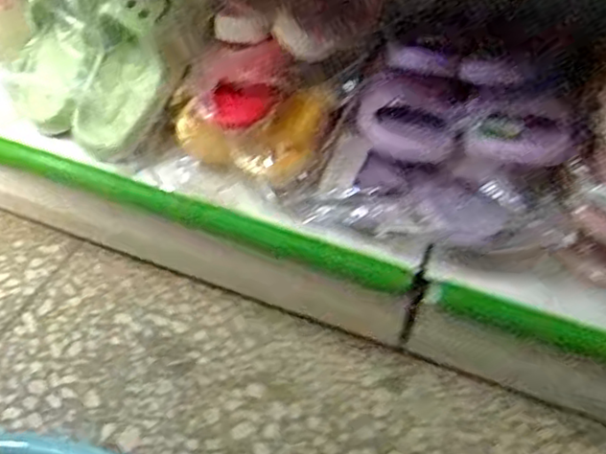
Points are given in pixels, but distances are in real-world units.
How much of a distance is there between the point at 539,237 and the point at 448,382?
0.687ft

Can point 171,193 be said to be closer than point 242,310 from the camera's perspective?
Yes

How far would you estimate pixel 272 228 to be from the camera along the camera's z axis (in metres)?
0.765

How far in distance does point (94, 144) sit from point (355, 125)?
0.301 metres

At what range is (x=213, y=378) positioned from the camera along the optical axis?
2.654 ft

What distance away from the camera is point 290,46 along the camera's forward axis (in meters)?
0.740

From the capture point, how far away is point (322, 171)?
75.7 cm

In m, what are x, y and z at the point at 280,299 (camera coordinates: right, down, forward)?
(-0.028, 0.090, 0.876)

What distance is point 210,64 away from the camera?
0.767m

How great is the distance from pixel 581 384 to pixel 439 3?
0.437m

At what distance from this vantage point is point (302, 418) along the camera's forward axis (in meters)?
0.785

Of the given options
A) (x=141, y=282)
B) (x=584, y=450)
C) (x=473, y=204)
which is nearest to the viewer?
(x=473, y=204)

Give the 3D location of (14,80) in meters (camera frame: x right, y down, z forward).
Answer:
(-0.343, -0.174, 0.821)

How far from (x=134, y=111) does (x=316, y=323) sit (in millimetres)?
337

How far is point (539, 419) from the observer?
2.695ft

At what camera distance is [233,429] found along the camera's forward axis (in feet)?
2.498

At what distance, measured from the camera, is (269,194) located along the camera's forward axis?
2.410 ft

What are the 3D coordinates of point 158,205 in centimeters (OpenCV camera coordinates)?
(-16.8, -2.5, 81.1)

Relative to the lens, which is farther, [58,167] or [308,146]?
[58,167]

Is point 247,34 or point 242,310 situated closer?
point 247,34

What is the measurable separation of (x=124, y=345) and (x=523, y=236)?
46.7cm

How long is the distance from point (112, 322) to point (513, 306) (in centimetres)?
46.5

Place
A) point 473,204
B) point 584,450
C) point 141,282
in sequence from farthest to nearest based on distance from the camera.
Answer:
point 141,282 → point 584,450 → point 473,204
